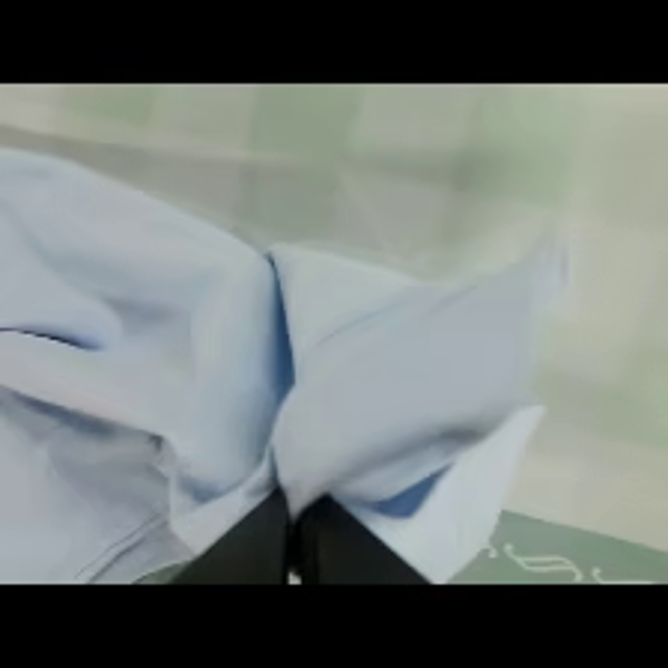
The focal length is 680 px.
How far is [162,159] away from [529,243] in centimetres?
15.0

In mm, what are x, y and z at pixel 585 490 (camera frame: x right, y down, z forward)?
(119, 48, 275)

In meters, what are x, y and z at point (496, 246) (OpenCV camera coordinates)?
(0.079, -0.048, 0.263)

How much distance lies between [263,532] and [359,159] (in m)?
0.17

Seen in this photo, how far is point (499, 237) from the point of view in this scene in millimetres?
262

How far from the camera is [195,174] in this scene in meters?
0.28

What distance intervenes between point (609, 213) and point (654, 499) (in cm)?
11.3

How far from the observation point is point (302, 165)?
271 mm

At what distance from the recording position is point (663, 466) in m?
0.27

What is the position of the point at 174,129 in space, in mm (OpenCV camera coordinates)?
(-47, -98, 277)

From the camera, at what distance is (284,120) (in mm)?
268

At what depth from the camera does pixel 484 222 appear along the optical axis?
262 mm

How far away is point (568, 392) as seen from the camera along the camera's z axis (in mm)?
268

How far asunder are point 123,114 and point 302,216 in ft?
0.28

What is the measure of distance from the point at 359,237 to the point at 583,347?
0.317 ft

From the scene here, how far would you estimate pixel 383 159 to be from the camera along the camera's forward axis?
26.5 cm

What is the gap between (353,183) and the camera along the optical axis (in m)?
0.27

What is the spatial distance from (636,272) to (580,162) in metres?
0.05
